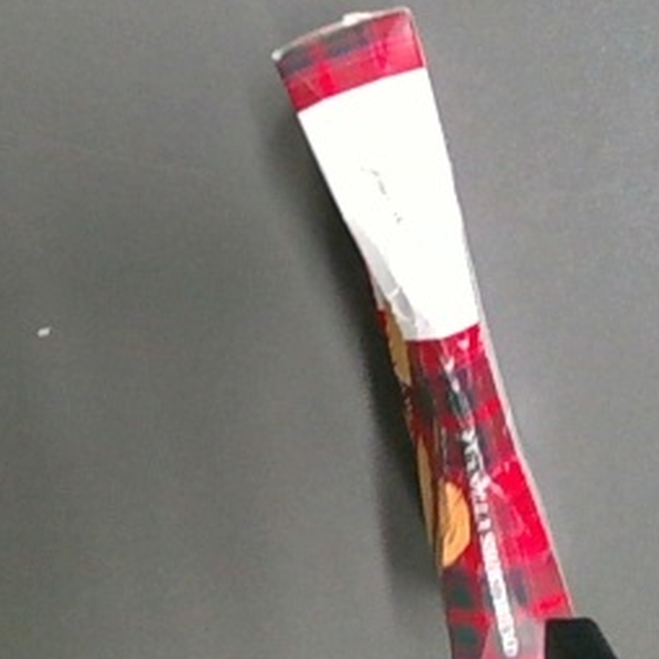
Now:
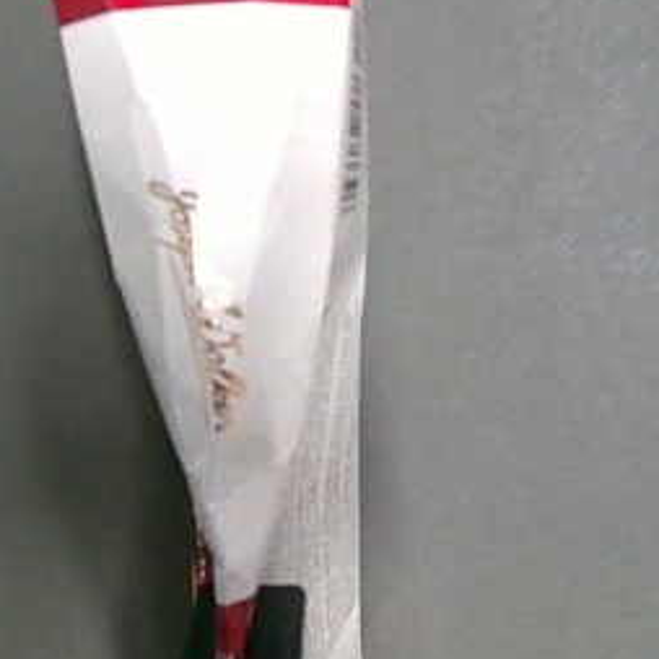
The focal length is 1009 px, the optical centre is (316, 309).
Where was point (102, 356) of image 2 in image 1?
[331, 270]
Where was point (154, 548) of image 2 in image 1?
[367, 389]
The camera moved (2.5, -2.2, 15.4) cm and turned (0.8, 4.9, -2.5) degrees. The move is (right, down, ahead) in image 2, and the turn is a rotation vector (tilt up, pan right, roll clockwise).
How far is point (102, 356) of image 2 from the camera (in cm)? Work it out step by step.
In image 1: (331, 270)
Lens distortion: small
Corrected for the turn = (331, 270) rotated by (-0.8, -4.9, 2.5) degrees = (246, 283)
Disparity in x = 246 - 102 = 144 px
Pixels from centre = 246 - 316 = -70 px
Depth = (focal length · move right - pixels from centre · move ahead) / disparity = (1009 · 2.5 - (-70) · 15.4) / 144 = (2522.5 - (-1078)) / 144 = 3600.5 / 144 = 25.0 cm
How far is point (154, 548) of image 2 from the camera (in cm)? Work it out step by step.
In image 1: (367, 389)
Lens distortion: small
Corrected for the turn = (367, 389) rotated by (-0.8, -4.9, 2.5) degrees = (277, 403)
Disparity in y = 403 - 548 = -145 px
Pixels from centre = 403 - 309 = 94 px
Depth = (focal length · move down - pixels from centre · move ahead) / disparity = (1009 · (-2.2) - 94 · 15.4) / (-145) = (-2219.8 - 1447.6) / (-145) = -3667.4 / (-145) = 25.3 cm
